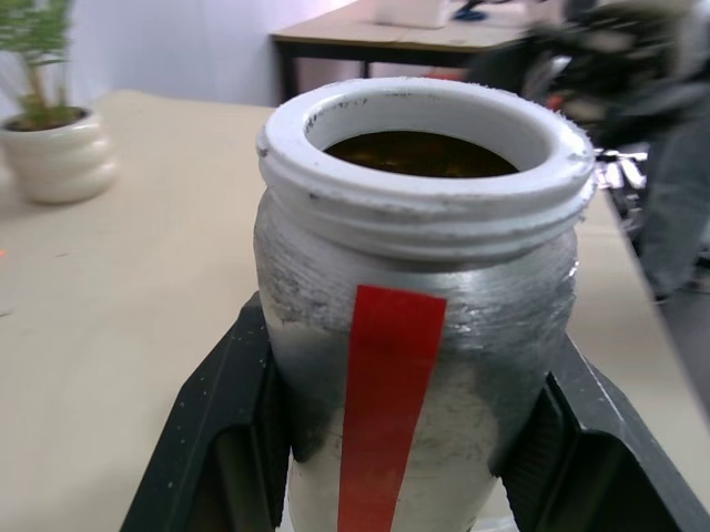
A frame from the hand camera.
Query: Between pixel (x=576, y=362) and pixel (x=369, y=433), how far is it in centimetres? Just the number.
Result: 3.3
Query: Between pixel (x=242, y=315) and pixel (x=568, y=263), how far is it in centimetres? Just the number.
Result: 5.1
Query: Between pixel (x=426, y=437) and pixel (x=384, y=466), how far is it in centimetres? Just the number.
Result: 0.9
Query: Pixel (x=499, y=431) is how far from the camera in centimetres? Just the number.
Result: 6.3
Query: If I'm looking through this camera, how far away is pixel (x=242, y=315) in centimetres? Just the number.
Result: 7.4
